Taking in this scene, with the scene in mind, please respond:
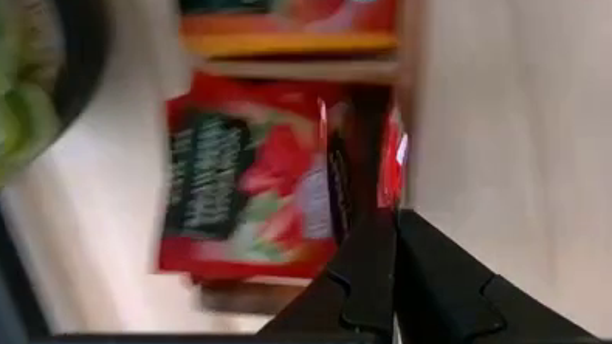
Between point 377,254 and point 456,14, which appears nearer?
point 377,254

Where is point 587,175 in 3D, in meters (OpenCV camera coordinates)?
(0.123, 0.002, 0.207)

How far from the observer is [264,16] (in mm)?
160

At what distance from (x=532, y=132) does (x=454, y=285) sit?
0.16 metres

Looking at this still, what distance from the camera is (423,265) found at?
78mm

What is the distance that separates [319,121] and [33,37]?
9.3 cm

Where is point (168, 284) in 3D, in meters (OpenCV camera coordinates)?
(-0.066, 0.055, 0.255)

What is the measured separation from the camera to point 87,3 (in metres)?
0.18

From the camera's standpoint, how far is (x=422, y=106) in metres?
0.21

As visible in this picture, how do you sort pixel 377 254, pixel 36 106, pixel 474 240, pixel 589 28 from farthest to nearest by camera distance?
pixel 474 240, pixel 589 28, pixel 36 106, pixel 377 254

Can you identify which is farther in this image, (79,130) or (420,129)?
(79,130)

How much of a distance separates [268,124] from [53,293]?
0.17 metres

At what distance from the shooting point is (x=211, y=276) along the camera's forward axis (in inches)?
6.75

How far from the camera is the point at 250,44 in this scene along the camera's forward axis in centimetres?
16.1

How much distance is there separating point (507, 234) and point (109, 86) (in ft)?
0.62

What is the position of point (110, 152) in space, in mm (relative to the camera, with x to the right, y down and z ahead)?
(-89, -9, 239)

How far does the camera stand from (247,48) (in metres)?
0.16

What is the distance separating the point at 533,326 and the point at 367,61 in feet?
0.42

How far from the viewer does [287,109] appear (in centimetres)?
17.2

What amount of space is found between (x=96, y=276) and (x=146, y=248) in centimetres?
3.1

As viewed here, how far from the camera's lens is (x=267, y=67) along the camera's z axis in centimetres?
16.6

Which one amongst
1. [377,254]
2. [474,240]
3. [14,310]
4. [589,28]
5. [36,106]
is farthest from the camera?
[14,310]

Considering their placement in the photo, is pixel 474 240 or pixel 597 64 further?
pixel 474 240
